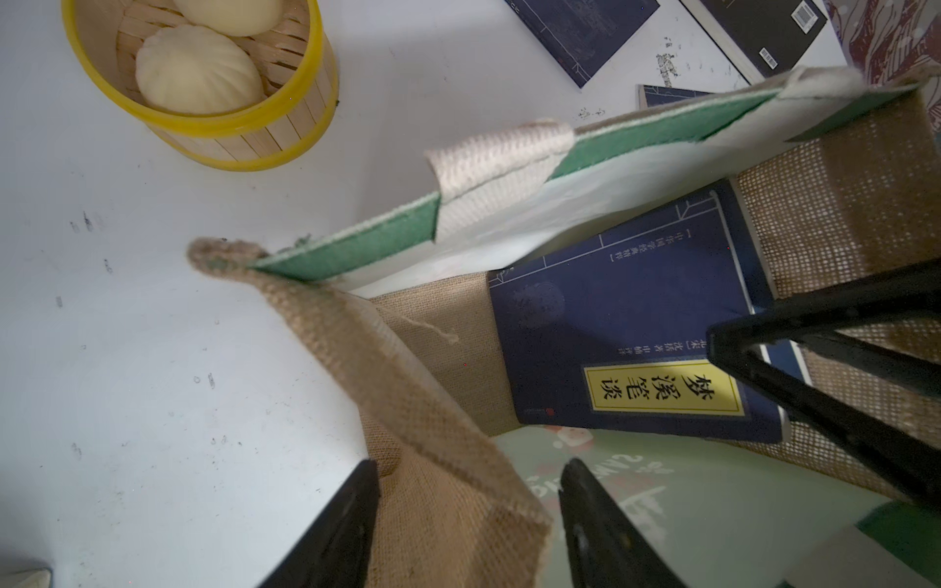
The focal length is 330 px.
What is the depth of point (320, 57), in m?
0.257
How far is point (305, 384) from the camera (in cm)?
28.2
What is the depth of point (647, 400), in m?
0.219
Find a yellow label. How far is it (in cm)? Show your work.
Pixel: (687, 386)
Opposite edges: (663, 412), (665, 361)
Apparent size = √((665 − 663)² + (412 − 361)²) = 51 px
Actual size ≈ 3.1 cm
Distance = focal length × actual size ÷ apparent size = 330 × 3.1 ÷ 51 = 20.1 cm
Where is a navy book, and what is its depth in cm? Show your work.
Pixel: (606, 311)
Opposite edges: (506, 366), (763, 308)
Apparent size = √((763 − 506)² + (366 − 308)²) = 263 px
Actual size ≈ 18.7 cm
Distance = focal length × actual size ÷ apparent size = 330 × 18.7 ÷ 263 = 23.5 cm
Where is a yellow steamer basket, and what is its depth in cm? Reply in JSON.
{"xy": [250, 139], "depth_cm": 25.4}
